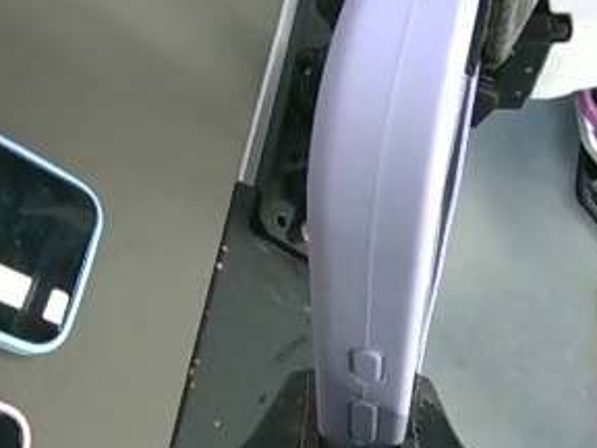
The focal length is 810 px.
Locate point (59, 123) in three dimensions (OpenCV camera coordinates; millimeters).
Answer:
(-103, -43, 361)

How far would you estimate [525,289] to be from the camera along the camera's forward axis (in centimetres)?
60.8

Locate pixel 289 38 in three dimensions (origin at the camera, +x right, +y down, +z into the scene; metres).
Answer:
(-0.005, -0.107, 0.483)

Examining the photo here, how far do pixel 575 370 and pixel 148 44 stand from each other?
0.42 meters

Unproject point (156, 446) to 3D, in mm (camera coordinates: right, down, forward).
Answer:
(-62, 98, 355)

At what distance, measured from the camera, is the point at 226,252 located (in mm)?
409

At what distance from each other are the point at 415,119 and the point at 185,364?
32.1 centimetres

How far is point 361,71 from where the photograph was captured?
7.1 centimetres

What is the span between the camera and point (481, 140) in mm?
608

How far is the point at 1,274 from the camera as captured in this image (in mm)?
317

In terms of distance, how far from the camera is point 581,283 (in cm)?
67.4

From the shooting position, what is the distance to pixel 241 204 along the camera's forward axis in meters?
0.42

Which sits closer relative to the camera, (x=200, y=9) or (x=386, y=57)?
(x=386, y=57)

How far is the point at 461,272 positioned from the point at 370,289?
47.8cm

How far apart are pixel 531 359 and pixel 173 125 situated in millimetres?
334

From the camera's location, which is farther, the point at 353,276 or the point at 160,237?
the point at 160,237

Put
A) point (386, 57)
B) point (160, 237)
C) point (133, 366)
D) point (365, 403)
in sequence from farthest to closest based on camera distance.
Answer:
point (160, 237), point (133, 366), point (365, 403), point (386, 57)

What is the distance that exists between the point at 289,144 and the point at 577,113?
0.39 meters

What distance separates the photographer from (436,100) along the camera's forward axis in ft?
0.23

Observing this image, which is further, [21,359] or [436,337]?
[436,337]

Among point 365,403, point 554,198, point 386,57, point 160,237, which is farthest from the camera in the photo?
point 554,198

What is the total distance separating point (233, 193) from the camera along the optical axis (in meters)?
0.42

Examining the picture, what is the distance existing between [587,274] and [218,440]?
424 millimetres
